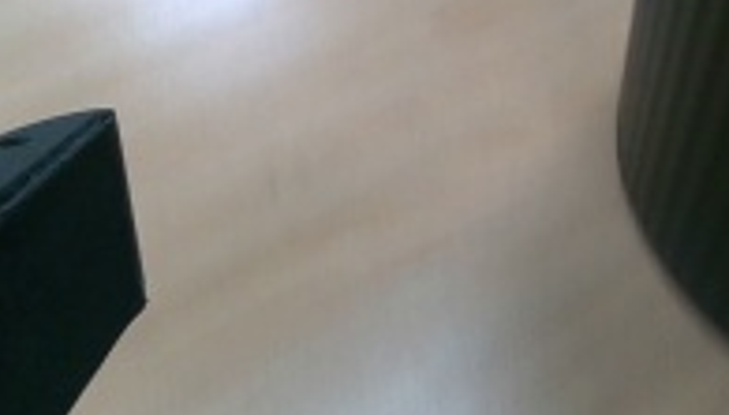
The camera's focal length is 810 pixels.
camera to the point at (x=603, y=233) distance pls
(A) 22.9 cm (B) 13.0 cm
A
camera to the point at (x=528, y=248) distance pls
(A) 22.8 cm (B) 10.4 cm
A
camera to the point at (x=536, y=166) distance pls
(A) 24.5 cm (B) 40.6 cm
A
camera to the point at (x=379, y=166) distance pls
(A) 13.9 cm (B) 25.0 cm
B
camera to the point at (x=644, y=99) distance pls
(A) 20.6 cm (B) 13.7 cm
A
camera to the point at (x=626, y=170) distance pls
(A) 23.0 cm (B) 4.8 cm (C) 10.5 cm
A
